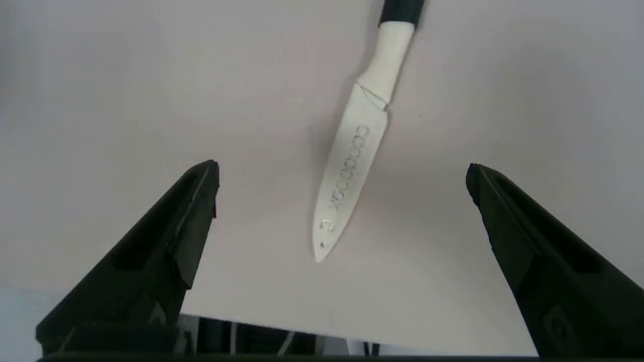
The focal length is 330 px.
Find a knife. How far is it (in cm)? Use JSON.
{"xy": [363, 125], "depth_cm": 21.2}
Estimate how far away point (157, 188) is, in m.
0.231
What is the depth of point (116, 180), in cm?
23.5
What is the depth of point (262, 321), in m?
0.226
